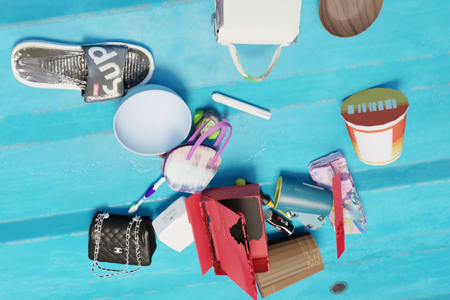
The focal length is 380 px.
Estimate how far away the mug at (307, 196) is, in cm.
87.4
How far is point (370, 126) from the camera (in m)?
0.737
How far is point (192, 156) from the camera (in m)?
0.749
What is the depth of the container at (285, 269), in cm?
96.2
